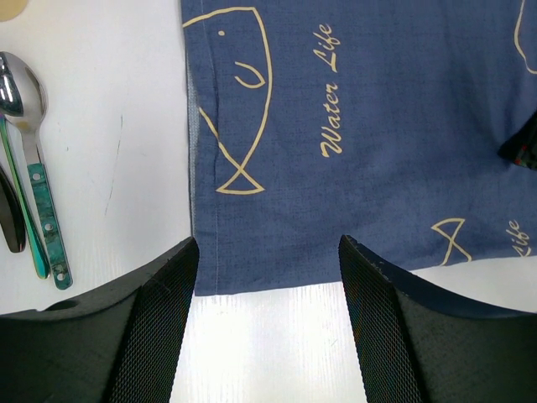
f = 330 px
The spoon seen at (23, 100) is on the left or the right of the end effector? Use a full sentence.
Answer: Relative to the gripper, the spoon seen at (23, 100) is on the left.
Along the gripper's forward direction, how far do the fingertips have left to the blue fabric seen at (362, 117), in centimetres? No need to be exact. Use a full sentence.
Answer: Projected onto the approach axis, the distance from the fingertips to the blue fabric seen at (362, 117) comes to 24 centimetres.
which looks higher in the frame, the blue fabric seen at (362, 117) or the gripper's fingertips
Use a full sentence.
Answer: The blue fabric seen at (362, 117) is higher in the frame.
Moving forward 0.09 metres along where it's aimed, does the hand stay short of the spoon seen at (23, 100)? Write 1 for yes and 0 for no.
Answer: 1
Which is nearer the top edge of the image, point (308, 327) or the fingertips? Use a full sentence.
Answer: The fingertips are closer to the top edge than point (308, 327).
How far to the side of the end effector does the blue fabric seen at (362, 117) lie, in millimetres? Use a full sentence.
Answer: Relative to the jaws, the side-to-side position of the blue fabric seen at (362, 117) is 109 millimetres right.
